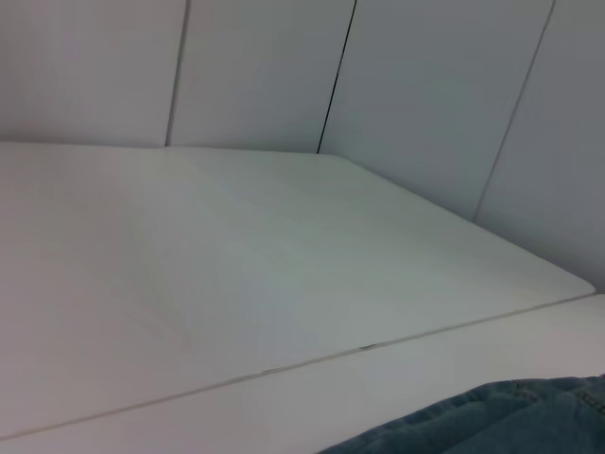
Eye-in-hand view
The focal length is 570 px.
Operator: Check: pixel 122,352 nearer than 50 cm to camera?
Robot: yes
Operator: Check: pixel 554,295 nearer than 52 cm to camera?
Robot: no
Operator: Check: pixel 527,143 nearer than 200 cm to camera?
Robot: yes
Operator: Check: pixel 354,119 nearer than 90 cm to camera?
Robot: no
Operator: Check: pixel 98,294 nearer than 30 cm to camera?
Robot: no
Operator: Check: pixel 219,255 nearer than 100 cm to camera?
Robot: yes
